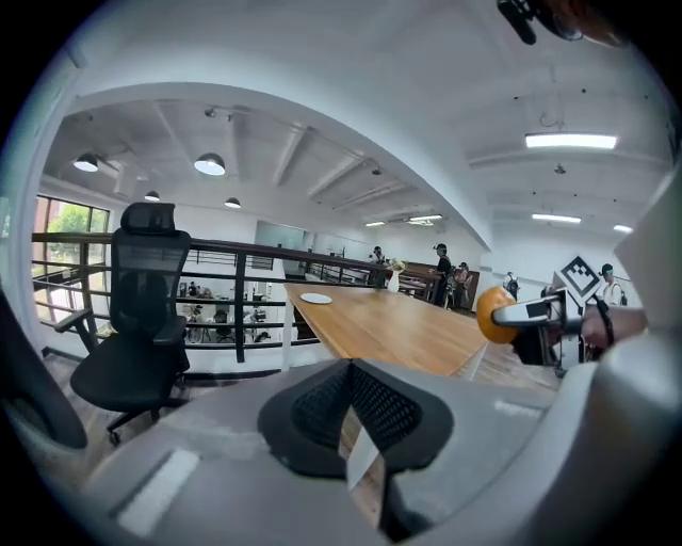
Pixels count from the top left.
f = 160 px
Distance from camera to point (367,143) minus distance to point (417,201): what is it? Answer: -10.9 feet
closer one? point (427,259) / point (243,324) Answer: Point (243,324)
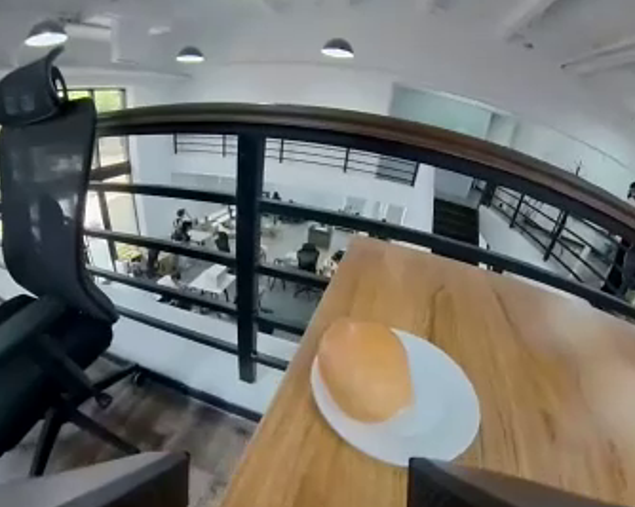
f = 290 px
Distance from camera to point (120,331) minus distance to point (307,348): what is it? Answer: 2.8 feet
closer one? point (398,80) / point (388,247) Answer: Point (388,247)
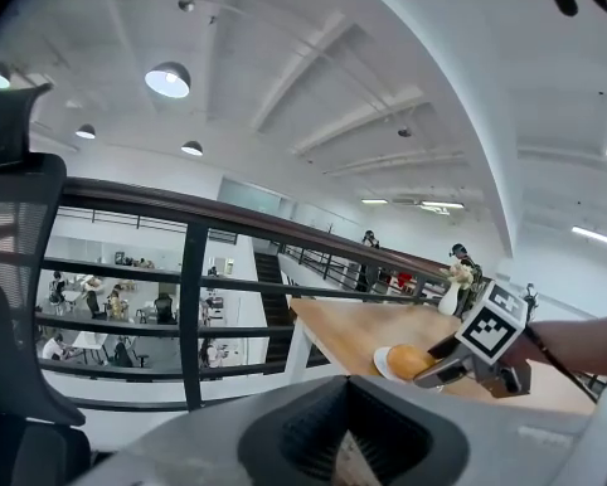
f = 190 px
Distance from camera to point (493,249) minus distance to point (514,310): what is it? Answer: 10.9 feet
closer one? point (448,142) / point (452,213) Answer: Point (448,142)
